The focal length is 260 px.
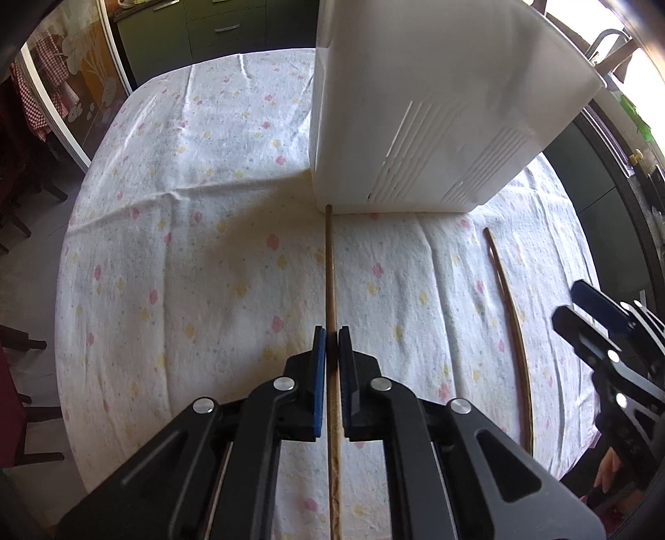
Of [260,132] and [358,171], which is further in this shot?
[260,132]

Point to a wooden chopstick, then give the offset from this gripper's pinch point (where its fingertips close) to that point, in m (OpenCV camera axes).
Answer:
(331, 266), offset (0.001, -0.038, 0.019)

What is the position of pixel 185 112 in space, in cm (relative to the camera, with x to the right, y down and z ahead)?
(-14.6, -16.1, 19.0)

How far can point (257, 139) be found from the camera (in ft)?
0.601

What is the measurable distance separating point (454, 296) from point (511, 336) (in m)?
0.064

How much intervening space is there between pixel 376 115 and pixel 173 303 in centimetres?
14.9

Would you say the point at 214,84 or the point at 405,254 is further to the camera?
the point at 214,84

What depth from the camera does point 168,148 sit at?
0.567 ft

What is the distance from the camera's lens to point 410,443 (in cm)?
5.4

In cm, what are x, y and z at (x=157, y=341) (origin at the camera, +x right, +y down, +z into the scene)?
(-10.6, 4.2, 12.7)

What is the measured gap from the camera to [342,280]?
0.153 m

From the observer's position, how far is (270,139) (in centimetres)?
18.5

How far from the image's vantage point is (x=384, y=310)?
0.151 metres

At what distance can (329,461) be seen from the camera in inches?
4.56

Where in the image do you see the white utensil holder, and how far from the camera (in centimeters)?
(420, 125), 9.2 centimeters

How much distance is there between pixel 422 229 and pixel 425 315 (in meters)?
0.061

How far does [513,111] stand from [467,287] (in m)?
0.122

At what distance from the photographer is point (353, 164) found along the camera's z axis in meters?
0.118

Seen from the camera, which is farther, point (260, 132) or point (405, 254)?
point (260, 132)
